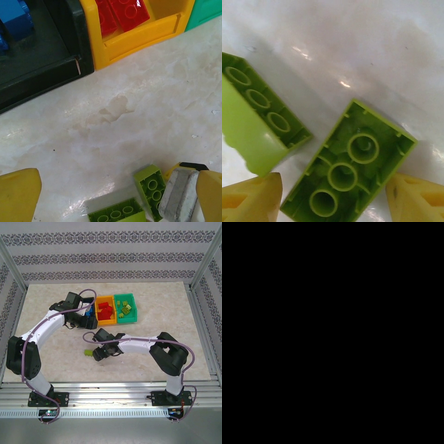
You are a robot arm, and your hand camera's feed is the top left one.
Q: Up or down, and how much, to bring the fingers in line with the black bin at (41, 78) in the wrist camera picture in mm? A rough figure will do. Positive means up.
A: 28
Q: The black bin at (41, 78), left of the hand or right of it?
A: left
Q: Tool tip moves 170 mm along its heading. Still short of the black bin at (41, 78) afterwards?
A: No.
